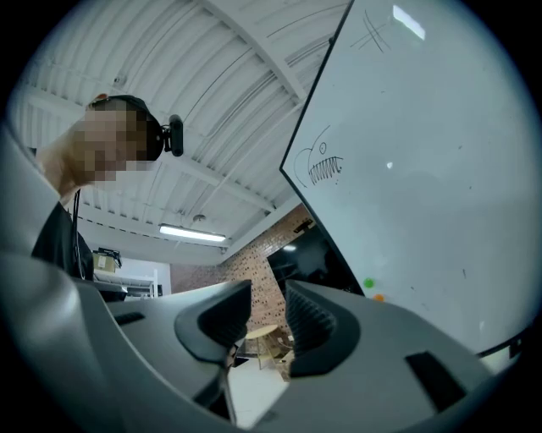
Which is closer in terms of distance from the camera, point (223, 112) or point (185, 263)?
point (223, 112)

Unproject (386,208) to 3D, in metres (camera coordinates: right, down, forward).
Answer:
(0.263, -0.014, 0.230)

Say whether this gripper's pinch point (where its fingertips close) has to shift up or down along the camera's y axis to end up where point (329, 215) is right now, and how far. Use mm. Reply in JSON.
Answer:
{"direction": "up", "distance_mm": 52}

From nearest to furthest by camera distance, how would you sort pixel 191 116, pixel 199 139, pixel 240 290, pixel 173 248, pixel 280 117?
pixel 240 290 < pixel 191 116 < pixel 199 139 < pixel 280 117 < pixel 173 248

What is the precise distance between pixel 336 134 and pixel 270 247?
240.3cm

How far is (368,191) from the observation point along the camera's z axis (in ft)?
0.87

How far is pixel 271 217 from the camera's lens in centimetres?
270.5

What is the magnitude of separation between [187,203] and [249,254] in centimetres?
168.3

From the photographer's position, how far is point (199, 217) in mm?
1753

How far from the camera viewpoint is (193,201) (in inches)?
77.19

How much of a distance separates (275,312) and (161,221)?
2.75 metres

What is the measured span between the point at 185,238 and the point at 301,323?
307.9 centimetres

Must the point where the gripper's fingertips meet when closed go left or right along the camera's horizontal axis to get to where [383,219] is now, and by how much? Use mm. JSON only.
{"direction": "right", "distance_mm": 268}

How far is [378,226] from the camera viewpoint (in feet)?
0.82

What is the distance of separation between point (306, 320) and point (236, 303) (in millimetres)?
50

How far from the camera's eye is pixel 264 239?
8.757 feet

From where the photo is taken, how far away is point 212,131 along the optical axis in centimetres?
128.8

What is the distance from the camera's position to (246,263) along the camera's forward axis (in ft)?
9.19

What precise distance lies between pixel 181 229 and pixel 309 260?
184.6cm

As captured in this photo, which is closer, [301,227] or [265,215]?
[301,227]

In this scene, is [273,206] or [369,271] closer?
[369,271]

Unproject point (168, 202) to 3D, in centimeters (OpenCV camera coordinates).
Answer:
(-163.0, -20.0, 175.5)

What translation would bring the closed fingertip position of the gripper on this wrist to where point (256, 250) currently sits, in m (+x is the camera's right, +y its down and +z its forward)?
(-0.291, 0.733, 2.622)

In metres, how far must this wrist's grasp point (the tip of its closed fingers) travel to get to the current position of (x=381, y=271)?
0.32

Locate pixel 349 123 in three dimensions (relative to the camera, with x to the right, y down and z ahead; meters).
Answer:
(0.216, -0.248, 0.272)

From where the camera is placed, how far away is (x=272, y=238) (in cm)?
256.8

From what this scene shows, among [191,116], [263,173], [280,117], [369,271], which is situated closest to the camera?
[369,271]
